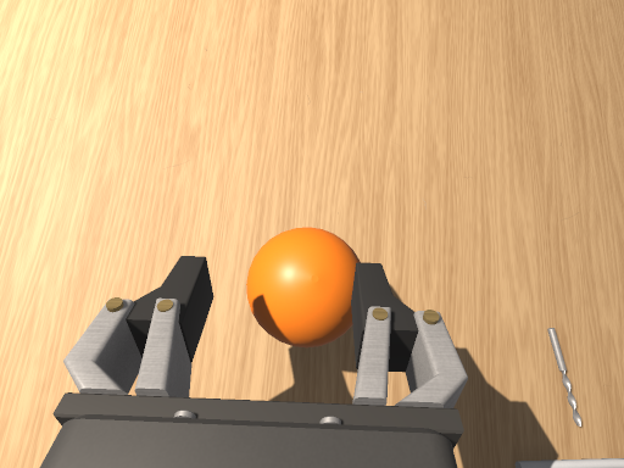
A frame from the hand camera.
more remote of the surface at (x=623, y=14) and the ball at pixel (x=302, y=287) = The surface at (x=623, y=14).
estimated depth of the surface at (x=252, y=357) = 19.6 centimeters.
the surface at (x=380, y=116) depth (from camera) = 24.2 centimeters.
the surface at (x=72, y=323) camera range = 18.8 centimeters.
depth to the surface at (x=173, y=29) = 23.6 centimeters.
